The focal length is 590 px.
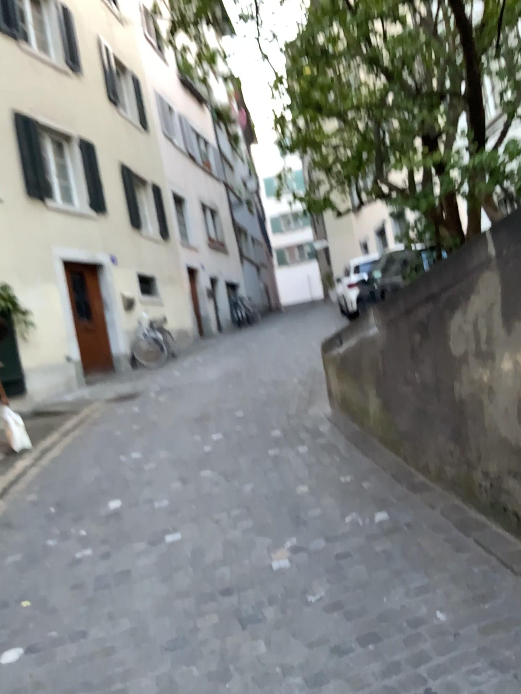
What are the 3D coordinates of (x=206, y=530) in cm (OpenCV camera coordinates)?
(-32, 108, 347)

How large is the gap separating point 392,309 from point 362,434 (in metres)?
1.07

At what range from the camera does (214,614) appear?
2.62 m

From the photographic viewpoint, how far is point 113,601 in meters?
2.91

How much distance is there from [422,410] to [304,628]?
164 cm

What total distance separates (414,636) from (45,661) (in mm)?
1548

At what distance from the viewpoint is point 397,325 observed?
391 cm

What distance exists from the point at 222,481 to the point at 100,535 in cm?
95

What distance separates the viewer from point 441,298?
10.5 feet

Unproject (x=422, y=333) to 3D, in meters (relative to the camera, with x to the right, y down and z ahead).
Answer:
(0.97, -0.08, 3.50)

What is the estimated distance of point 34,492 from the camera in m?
4.79

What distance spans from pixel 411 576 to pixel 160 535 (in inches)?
61.4

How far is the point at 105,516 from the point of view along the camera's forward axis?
3960mm

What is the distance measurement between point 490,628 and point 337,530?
41.4 inches

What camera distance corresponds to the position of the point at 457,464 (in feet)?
10.6

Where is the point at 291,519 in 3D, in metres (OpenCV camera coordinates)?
(0.18, 1.00, 3.41)

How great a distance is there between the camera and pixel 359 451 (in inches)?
169

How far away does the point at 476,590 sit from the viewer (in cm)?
243
